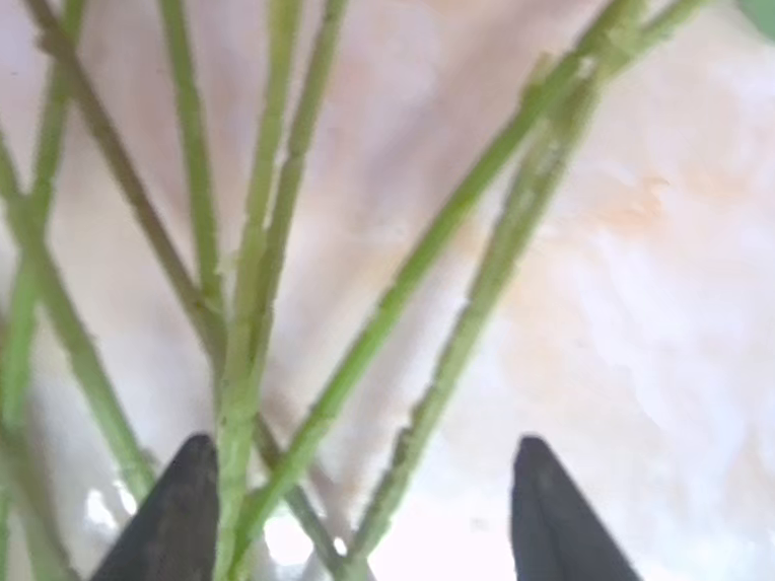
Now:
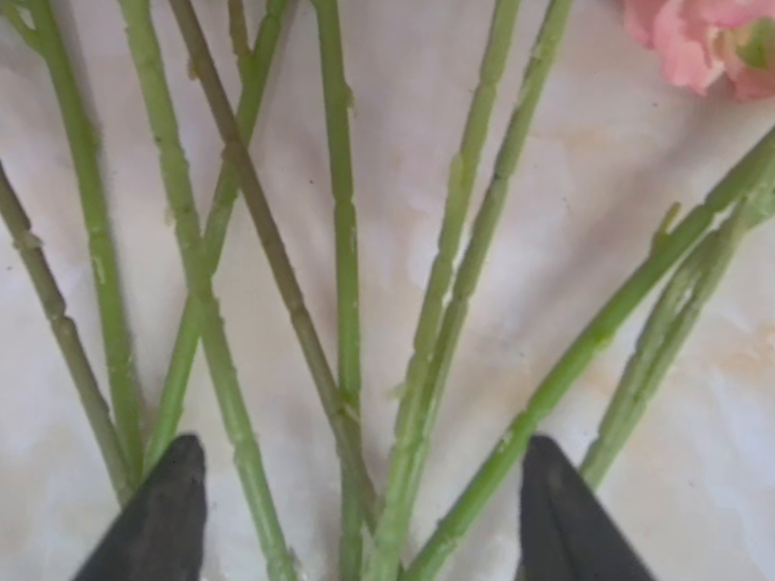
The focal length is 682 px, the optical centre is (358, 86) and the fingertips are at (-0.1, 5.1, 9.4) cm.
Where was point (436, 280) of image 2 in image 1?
[265, 137]
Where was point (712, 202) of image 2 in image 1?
[580, 48]
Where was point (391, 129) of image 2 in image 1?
[238, 4]
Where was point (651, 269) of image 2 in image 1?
[519, 125]
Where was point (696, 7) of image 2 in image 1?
out of view
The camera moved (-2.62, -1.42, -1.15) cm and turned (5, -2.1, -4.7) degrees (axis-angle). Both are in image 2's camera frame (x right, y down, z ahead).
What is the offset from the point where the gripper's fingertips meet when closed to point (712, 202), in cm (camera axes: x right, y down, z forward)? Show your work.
Match in image 1: (580, 48)
Lens distortion: small
Without the rotation = (580, 48) rotated by (-5, 2.1, 4.7) degrees = (608, 127)
Disparity in x = 608 - 712 = -104 px
Pixels from centre = 608 - 358 = 250 px
Depth = (focal length × move right - pixels from centre × move ahead) / disparity = (682 × (-2.62) - 250 × (-1.15)) / (-104) = (-1786.84 - (-287.5)) / (-104) = -1499.34 / (-104) = 14.4 cm
Right of the camera ≈ 7.5 cm
Down from the camera ≈ 2.3 cm
From the fingertips = (right, down, depth) - fingertips = (7.5, 2.3, 14.4) - (-0.1, 5.1, 9.4) = (7.6, -2.8, 5.0) cm
Would closing now pinch that exact spot? no
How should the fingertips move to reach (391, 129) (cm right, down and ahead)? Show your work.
Match in image 1: (238, 4)
Lens distortion: small
Without the rotation = (238, 4) rotated by (-5, 2.1, 4.7) degrees = (269, 56)
Disparity in x = 269 - 391 = -122 px
Pixels from centre = 269 - 358 = -89 px
Depth = (focal length × move right - pixels from centre × move ahead) / disparity = (682 × (-2.62) - (-89) × (-1.15)) / (-122) = (-1786.84 - 102.35) / (-122) = -1889.19 / (-122) = 15.5 cm
Right of the camera = (x - centre x) × depth / focal length = (391 - 358) × 15.5 / 682 = 0.8 cm
Down from the camera = (y - centre y) × depth / focal length = (129 - 86) × 15.5 / 682 = 1.0 cm
From the fingertips = (right, down, depth) - fingertips = (0.8, 1.0, 15.5) - (-0.1, 5.1, 9.4) = (0.9, -4.1, 6.1) cm
Would closing now pinch that exact spot? no
